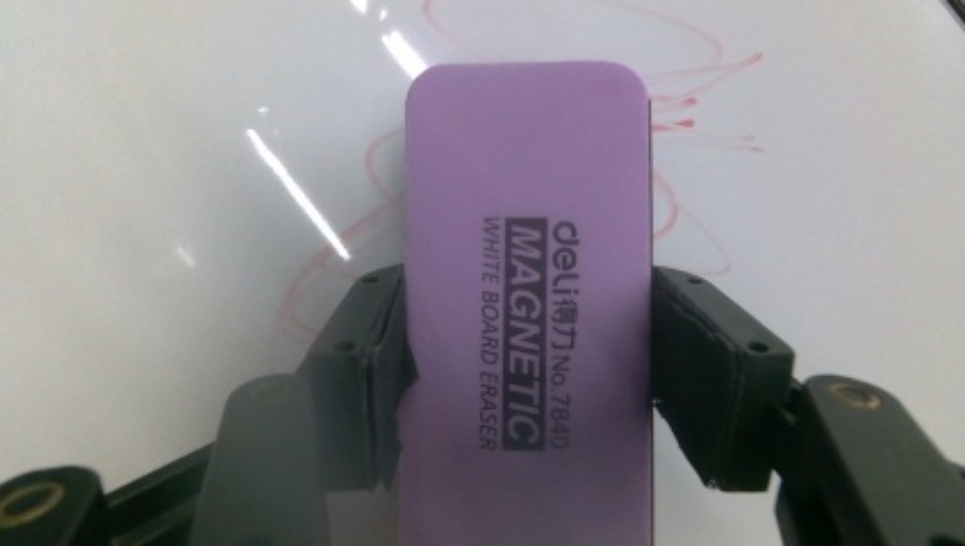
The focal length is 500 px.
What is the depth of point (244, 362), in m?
0.12
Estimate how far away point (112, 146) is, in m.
0.12
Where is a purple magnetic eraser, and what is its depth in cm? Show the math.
Location: (524, 415)
Edges: (408, 303), (647, 303)
Apparent size = 647 − 408 = 239 px
True size ≈ 4.2 cm
Depth = focal length × true size / apparent size = 500 × 4.2 / 239 = 8.8 cm
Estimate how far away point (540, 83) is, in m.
0.09
